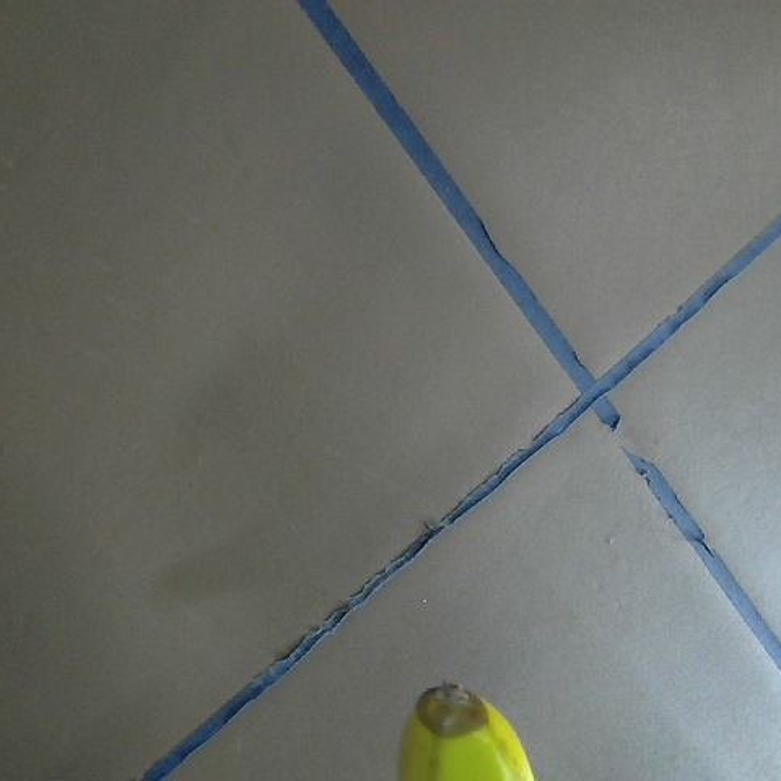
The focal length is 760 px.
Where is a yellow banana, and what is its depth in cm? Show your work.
Location: (458, 739)
Edges: (404, 732), (514, 732)
Span in the image = 514 - 404 = 110 px
Physical span ~ 2.7 cm
Distance = focal length * physical span / span in the image = 760 * 2.7 / 110 = 18.7 cm
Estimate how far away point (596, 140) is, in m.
0.36
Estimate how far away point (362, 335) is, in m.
0.36
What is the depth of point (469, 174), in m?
0.35
